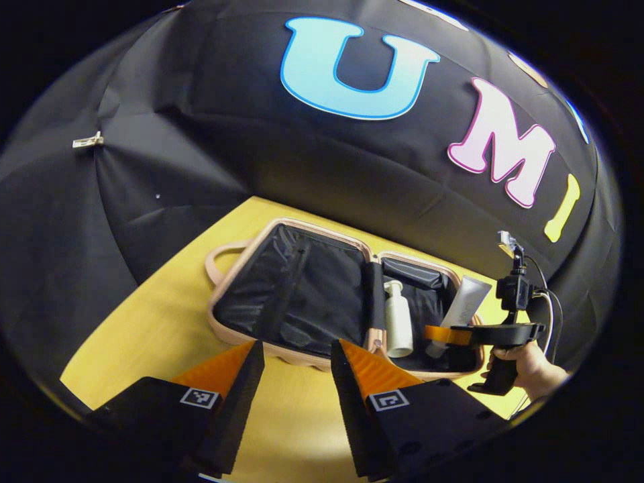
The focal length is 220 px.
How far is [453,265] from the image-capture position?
61.6 centimetres

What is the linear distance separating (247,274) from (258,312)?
0.079 meters

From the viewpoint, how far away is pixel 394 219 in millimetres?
545

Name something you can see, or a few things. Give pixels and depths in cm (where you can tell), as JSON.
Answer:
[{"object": "pink-rimmed suitcase", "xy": [221, 323], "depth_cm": 25.1}, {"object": "white pump bottle", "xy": [398, 318], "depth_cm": 33.8}, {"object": "grey tube", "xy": [465, 302]}]

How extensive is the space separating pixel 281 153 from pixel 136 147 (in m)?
0.417

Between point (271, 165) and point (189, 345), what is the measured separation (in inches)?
18.42

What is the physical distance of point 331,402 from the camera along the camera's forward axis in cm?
22.5

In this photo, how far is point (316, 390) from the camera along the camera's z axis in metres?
0.237

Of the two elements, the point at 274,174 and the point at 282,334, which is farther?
the point at 274,174

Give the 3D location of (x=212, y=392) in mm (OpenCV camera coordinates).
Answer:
(-45, 74, 62)

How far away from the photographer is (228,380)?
0.253ft

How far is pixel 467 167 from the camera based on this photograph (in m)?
0.382

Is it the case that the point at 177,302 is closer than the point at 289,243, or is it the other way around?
the point at 177,302

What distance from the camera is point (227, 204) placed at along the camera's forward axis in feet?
1.979

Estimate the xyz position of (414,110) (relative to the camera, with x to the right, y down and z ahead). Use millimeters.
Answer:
(192, -299, 331)

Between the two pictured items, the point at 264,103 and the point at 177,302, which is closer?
the point at 177,302

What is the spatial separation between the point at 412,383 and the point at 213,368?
0.102m

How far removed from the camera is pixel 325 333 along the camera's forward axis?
0.955 feet
